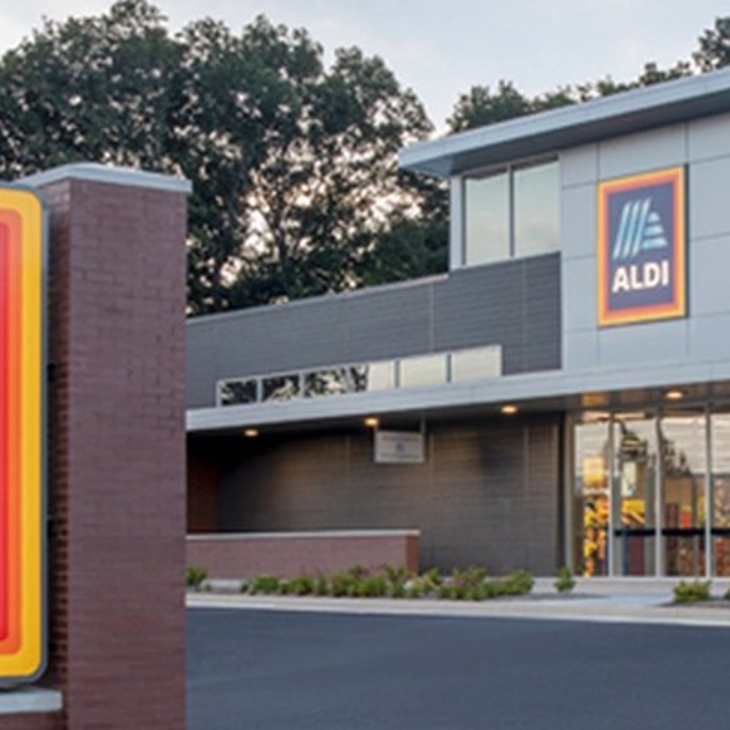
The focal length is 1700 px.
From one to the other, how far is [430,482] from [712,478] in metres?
7.37

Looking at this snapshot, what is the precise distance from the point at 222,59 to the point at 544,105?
12689 mm

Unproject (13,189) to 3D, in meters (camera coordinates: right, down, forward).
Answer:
(-1.96, -0.98, 9.48)

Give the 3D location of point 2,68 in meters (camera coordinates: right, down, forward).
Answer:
(-13.74, -11.24, 64.54)

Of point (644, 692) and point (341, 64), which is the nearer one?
point (644, 692)

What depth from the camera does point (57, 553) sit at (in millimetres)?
9422

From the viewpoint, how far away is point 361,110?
7006cm

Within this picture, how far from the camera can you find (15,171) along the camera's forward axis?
6551 cm

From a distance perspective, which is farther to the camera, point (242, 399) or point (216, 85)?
point (216, 85)

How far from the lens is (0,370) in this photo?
9350 millimetres

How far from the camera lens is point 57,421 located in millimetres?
9548

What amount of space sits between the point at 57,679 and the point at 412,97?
208ft

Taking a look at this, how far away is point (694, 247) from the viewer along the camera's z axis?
1249 inches

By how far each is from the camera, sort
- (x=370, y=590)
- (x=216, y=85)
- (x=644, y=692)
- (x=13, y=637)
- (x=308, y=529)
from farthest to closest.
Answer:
(x=216, y=85) → (x=308, y=529) → (x=370, y=590) → (x=644, y=692) → (x=13, y=637)

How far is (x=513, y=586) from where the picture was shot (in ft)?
97.3

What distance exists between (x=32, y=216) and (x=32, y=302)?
487 millimetres

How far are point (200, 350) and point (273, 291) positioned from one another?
24.3m

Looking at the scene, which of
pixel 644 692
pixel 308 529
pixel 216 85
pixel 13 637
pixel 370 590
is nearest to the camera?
pixel 13 637

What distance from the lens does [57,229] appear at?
9.69 metres

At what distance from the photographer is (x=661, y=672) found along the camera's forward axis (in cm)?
1749

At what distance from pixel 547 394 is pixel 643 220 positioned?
375 centimetres

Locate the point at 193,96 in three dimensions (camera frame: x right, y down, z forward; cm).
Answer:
(-677, -1057, 6727)

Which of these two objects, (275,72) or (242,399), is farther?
(275,72)
